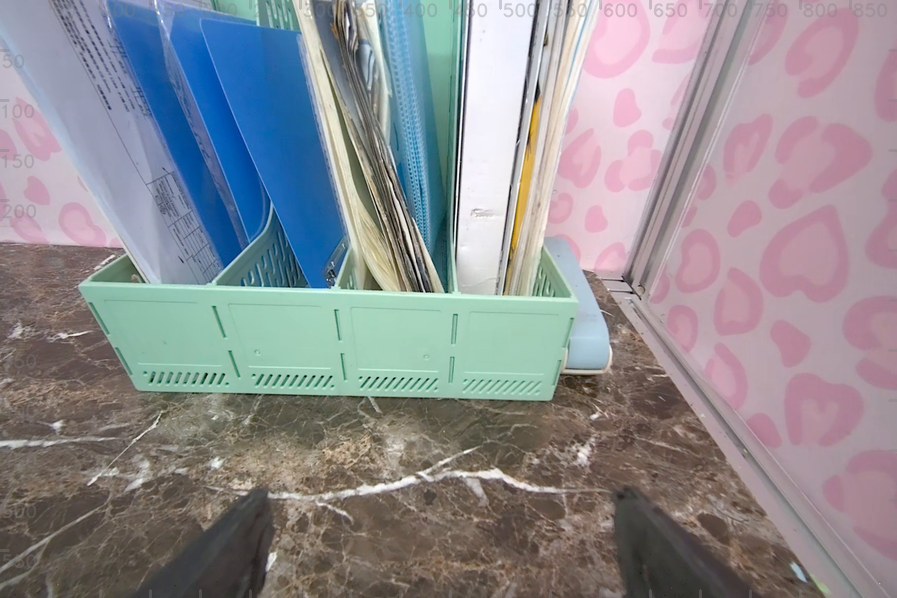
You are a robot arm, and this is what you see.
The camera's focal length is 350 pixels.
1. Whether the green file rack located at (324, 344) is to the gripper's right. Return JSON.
{"value": false}
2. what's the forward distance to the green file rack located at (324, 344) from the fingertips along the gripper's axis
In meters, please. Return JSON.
{"value_m": 0.150}
